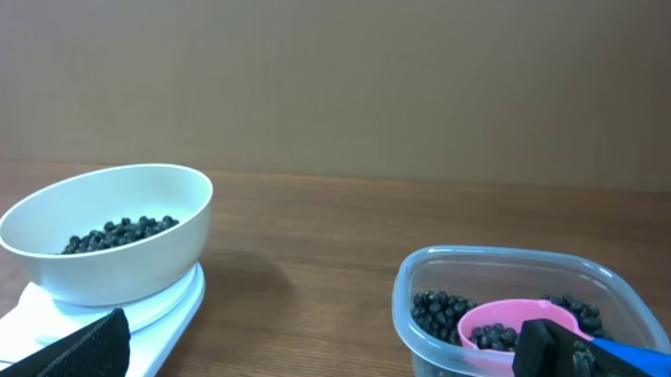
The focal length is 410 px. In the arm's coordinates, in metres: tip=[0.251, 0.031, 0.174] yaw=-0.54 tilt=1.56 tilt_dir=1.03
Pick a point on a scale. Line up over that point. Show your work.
Scale: pixel (43, 320)
Spot straight below the gripper: below the picture
Gap right in the picture ~ -0.228 m
Gap up in the picture ~ 0.174 m
Picture right, in the arm's axes = (cos(yaw), sin(yaw)) = (cos(-0.54), sin(-0.54)) = (0.858, -0.514)
Picture up, in the arm's axes = (-sin(yaw), cos(yaw)) = (0.514, 0.858)
Move = gap right * picture right + gap up * picture up = -0.228 * (0.858, -0.514) + 0.174 * (0.514, 0.858) = (-0.106, 0.266) m
New position = tip + move = (0.251, 0.031) + (-0.106, 0.266) = (0.145, 0.297) m
Length of the move = sqrt((-0.106)**2 + 0.266**2) = 0.286 m
Already lined up (within 0.02 m)? 0.286 >= 0.02, so no
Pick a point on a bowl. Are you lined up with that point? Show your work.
Bowl: pixel (108, 277)
Spot straight below the gripper: below the picture
Gap right in the picture ~ -0.161 m
Gap up in the picture ~ 0.168 m
Picture right, in the arm's axes = (cos(yaw), sin(yaw)) = (cos(-0.54), sin(-0.54)) = (0.858, -0.514)
Picture up, in the arm's axes = (-sin(yaw), cos(yaw)) = (0.514, 0.858)
Move = gap right * picture right + gap up * picture up = -0.161 * (0.858, -0.514) + 0.168 * (0.514, 0.858) = (-0.052, 0.227) m
New position = tip + move = (0.251, 0.031) + (-0.052, 0.227) = (0.199, 0.258) m
Length of the move = sqrt((-0.052)**2 + 0.227**2) = 0.233 m
Lined up (within 0.02 m)? 0.233 >= 0.02, so no
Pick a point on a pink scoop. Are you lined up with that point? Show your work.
Pink scoop: pixel (509, 312)
Spot straight below the gripper: below the picture
Gap right in the picture ~ 0.130 m
Gap up in the picture ~ 0.165 m
Picture right, in the arm's axes = (cos(yaw), sin(yaw)) = (cos(-0.54), sin(-0.54)) = (0.858, -0.514)
Picture up, in the arm's axes = (-sin(yaw), cos(yaw)) = (0.514, 0.858)
Move = gap right * picture right + gap up * picture up = 0.130 * (0.858, -0.514) + 0.165 * (0.514, 0.858) = (0.196, 0.075) m
New position = tip + move = (0.251, 0.031) + (0.196, 0.075) = (0.447, 0.106) m
Length of the move = sqrt(0.196**2 + 0.075**2) = 0.210 m
Lined up (within 0.02 m)? 0.210 >= 0.02, so no
